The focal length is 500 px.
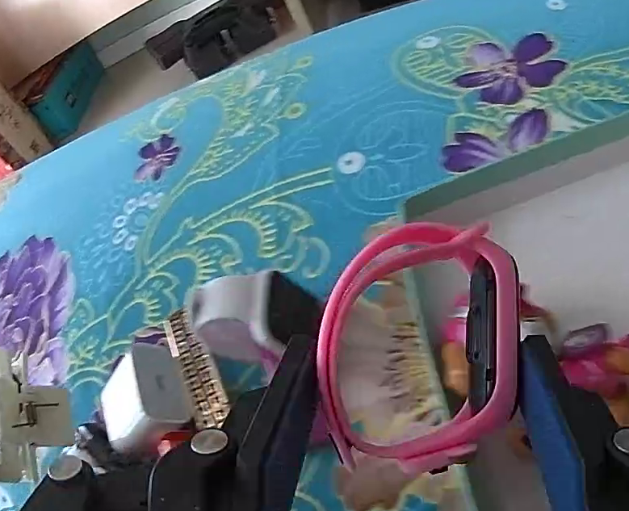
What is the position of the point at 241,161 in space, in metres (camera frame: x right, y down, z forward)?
(-0.047, -0.059, 0.308)

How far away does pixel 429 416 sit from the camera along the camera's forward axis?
18.7 centimetres

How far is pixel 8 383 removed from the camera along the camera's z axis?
0.508 ft

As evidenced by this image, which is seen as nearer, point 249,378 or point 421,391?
point 421,391

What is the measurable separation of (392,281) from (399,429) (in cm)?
6.9

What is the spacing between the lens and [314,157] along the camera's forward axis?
28.4 cm

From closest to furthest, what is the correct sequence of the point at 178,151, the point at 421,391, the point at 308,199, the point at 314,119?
the point at 421,391 < the point at 308,199 < the point at 314,119 < the point at 178,151

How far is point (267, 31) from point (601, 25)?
1090 millimetres

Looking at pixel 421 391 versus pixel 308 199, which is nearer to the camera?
pixel 421 391

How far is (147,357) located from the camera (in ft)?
0.74

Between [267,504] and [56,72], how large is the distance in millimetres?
1729

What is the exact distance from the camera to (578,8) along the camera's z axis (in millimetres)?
259

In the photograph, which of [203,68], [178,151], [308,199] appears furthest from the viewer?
[203,68]

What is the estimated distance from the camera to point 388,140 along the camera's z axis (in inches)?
10.53

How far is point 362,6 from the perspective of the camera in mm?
1162

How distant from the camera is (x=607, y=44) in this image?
9.30 inches

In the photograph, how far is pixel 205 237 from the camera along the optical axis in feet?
0.95

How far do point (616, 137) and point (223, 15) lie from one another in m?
0.96

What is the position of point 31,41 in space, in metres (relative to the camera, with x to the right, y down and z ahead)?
(-0.991, -0.675, 1.362)

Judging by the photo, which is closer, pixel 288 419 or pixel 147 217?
pixel 288 419

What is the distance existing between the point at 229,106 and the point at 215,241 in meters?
0.11

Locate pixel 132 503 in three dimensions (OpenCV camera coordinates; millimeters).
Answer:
(-33, 42, 74)

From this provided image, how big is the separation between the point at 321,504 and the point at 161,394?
3.44 inches
